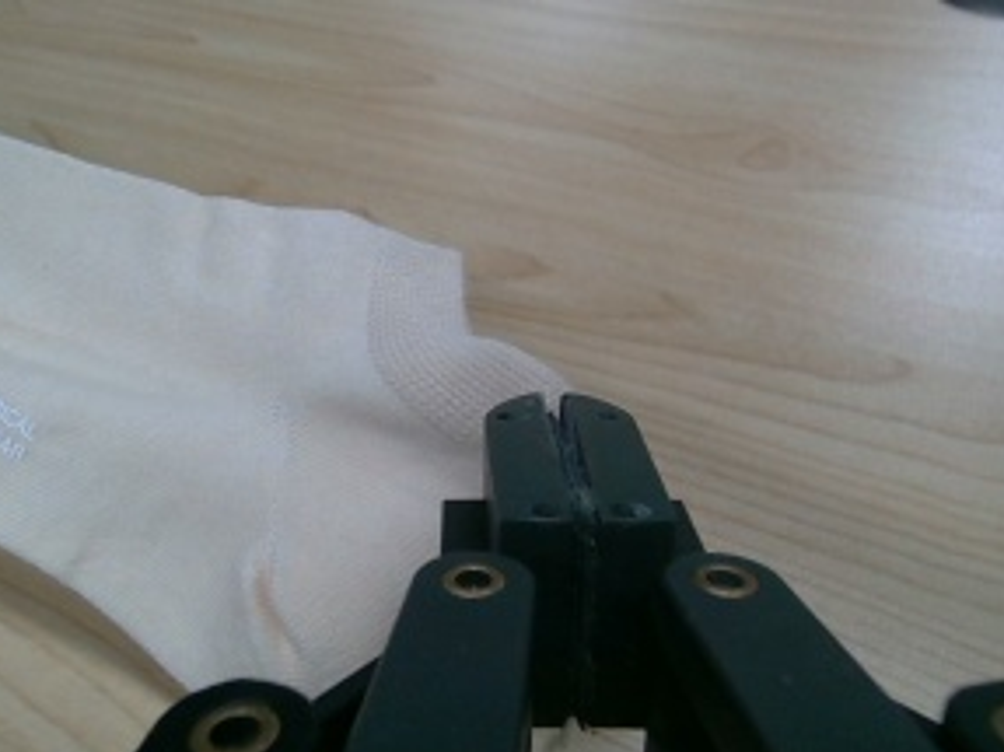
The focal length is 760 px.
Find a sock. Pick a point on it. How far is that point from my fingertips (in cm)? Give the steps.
Where the fingertips would meet: pixel (551, 477), depth ≈ 11.2 cm
Sock: pixel (169, 376), depth ≈ 14.5 cm
Ahead = object depth − fingertip depth = 14.5 − 11.2 = 3.3 cm
Right of the fingertips ≈ -7.0 cm
Down from the fingertips ≈ -1.7 cm
Total distance = √(ahead² + right² + down²) = √(3.3² + (-7.0)² + (-1.7)²) = 7.9 cm
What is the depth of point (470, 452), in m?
0.125
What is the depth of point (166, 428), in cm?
13.4
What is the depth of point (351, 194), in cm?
21.0
